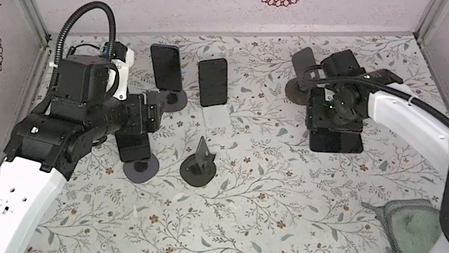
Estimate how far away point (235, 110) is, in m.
1.068
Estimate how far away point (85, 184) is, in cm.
93.2
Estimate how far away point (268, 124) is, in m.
1.038
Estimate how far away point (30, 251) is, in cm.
83.8
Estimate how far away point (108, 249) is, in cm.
84.1
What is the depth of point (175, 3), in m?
1.197
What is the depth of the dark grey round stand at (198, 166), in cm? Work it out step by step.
Actual size ≈ 10.0 cm
Endpoints: (183, 181), (213, 151)
Size in pixels = √((213 - 183)² + (181 - 151)²) = 42 px
Focal length ≈ 400 px
Distance = focal length × actual size / size in pixels = 400 × 10.0 / 42 = 95.2 cm
